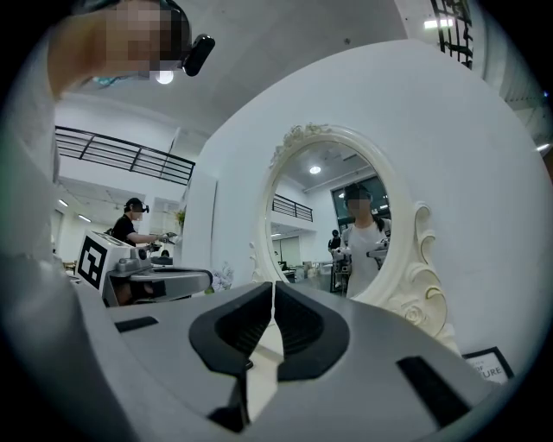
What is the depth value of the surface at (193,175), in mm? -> 1071 mm
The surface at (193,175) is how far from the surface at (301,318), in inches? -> 53.7 in
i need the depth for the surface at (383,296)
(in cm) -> 21.4 cm
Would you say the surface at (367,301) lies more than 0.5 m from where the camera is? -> nope
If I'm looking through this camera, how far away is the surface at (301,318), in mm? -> 71 mm
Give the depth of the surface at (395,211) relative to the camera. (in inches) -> 9.4 in
